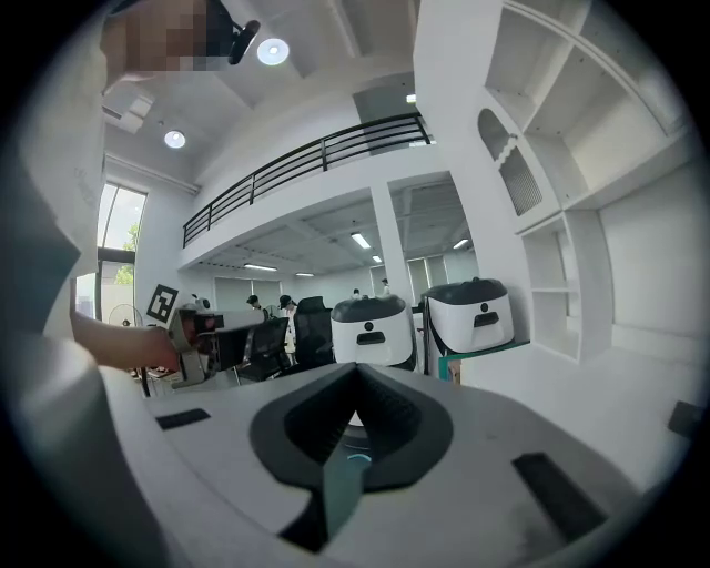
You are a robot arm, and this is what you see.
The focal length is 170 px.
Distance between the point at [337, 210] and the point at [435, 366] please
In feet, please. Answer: 9.0 feet
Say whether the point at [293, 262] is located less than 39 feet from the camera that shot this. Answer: yep
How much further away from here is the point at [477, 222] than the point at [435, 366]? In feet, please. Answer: 1.0 feet
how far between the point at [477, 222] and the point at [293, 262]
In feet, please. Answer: 16.9 feet
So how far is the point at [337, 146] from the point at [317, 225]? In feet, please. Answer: 5.1 feet
